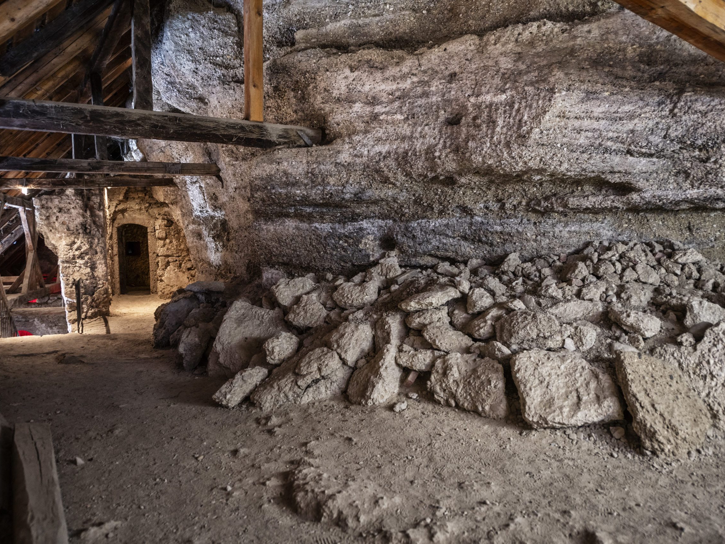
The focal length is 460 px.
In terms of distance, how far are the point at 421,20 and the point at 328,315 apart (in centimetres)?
301

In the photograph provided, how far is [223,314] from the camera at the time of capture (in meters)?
5.48

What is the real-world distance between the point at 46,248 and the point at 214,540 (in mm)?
18598

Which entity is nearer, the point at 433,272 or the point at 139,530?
the point at 139,530

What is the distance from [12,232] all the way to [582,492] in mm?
15606

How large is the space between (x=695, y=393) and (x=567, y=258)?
1535mm

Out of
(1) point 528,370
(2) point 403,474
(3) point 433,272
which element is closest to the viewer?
(2) point 403,474

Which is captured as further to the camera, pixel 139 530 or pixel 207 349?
pixel 207 349

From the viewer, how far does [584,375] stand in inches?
121

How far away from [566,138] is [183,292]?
18.1 feet

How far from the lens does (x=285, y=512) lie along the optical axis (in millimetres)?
2346

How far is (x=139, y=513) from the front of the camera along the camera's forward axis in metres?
2.36

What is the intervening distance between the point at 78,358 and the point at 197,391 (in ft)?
7.15

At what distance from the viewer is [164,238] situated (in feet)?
39.6

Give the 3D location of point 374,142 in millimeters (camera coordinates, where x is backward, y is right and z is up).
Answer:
(-4437, 113, 1241)

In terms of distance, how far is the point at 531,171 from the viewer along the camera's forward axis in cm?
390

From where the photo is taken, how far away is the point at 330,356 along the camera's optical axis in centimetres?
381

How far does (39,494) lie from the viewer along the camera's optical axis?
2232mm

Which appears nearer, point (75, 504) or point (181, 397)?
point (75, 504)

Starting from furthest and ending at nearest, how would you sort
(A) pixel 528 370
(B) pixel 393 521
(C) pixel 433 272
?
(C) pixel 433 272
(A) pixel 528 370
(B) pixel 393 521

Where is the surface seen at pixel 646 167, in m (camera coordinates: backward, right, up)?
(-3.69, 2.24, 0.83)

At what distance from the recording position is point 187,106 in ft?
18.0

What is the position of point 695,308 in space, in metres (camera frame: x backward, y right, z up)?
(-3.19, 2.27, -0.25)
